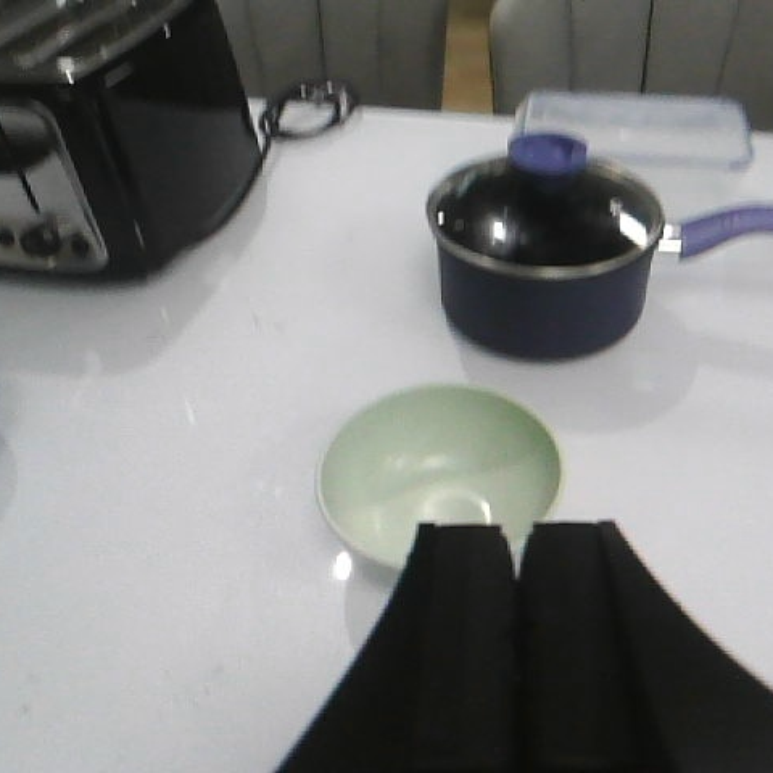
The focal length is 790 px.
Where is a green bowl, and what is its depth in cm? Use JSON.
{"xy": [445, 451], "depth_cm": 52.1}
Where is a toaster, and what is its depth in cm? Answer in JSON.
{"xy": [126, 148], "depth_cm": 57.6}
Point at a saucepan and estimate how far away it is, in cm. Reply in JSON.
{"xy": [548, 232], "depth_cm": 54.7}
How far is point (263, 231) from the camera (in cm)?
70.8
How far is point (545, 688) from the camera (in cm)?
8.3
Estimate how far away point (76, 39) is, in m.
0.595
